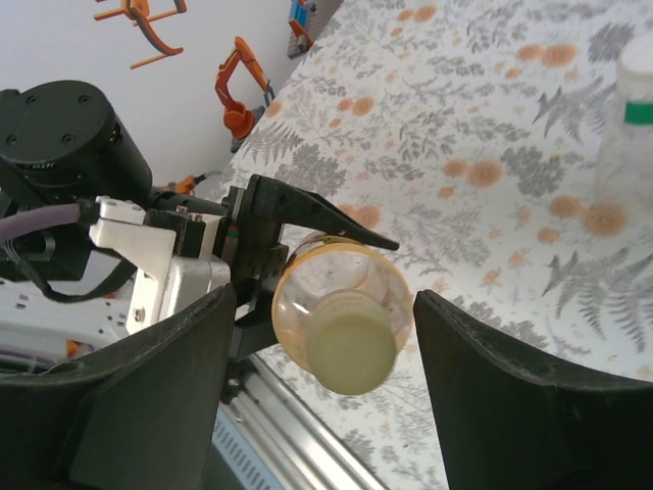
Question: What's the distance from my viewpoint to the pale yellow cap seen at (352, 352)?
Answer: 5.5 inches

Question: What's the distance from my viewpoint to the point at (94, 51)?
Answer: 25.3 inches

Question: What's the distance from my viewpoint to the point at (115, 439)?
Answer: 2.6 inches

Question: What's the distance from my viewpoint to the point at (106, 129)?
Answer: 7.8 inches

Question: What's the distance from my viewpoint to the point at (359, 90)?
Answer: 27.9 inches

Question: What's the distance from my viewpoint to the point at (170, 182)?
Answer: 32.5 inches

Question: Depth to the point at (444, 388), please.
Answer: 4.3 inches

Question: Say the depth of the point at (397, 48).
Answer: 27.7 inches

